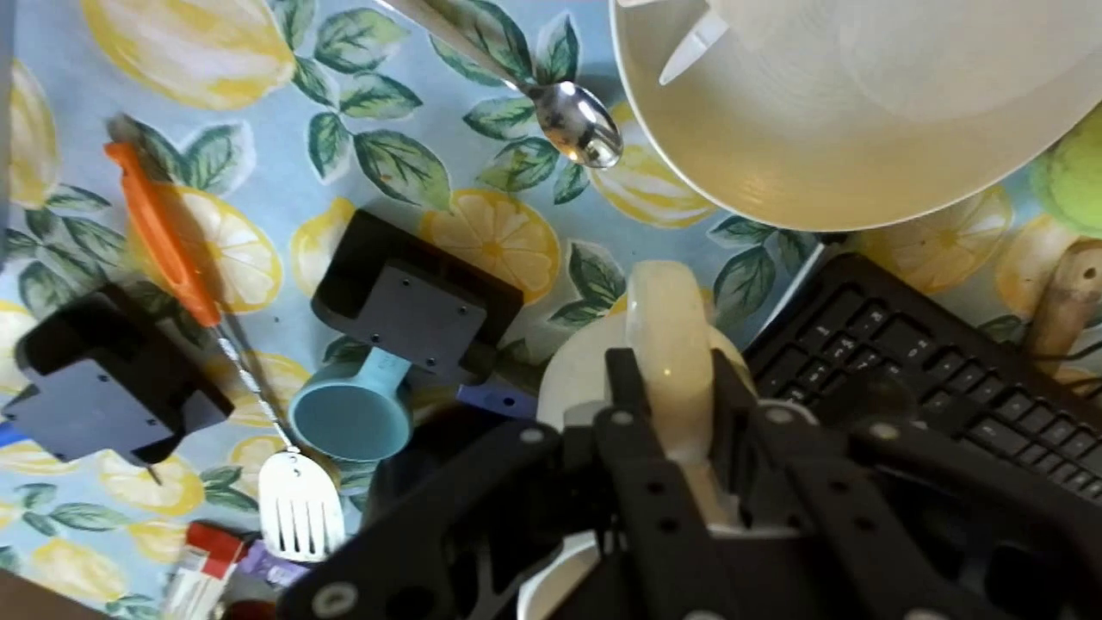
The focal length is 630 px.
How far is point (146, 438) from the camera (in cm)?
35.5
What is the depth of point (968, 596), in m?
0.074
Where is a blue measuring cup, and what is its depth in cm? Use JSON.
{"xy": [351, 419], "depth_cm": 37.1}
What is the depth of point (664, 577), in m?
0.077
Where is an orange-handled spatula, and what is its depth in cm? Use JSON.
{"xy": [164, 242], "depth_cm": 32.2}
